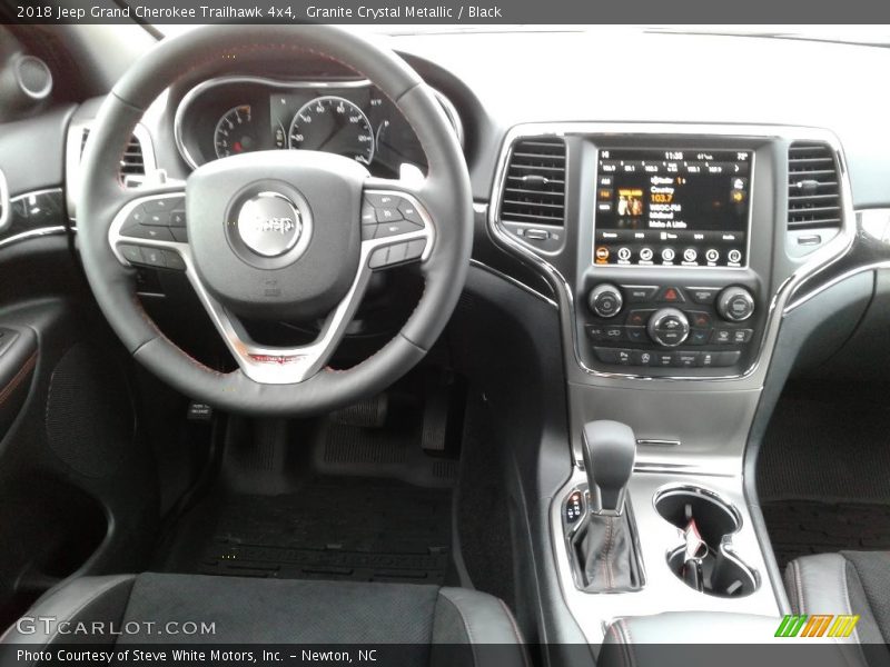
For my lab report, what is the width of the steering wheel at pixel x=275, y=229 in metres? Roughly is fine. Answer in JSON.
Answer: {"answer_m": 0.4}
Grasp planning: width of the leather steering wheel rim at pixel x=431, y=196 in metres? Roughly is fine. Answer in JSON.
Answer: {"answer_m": 0.4}
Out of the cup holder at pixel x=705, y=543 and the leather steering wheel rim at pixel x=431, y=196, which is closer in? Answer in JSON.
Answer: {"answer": "leather steering wheel rim"}
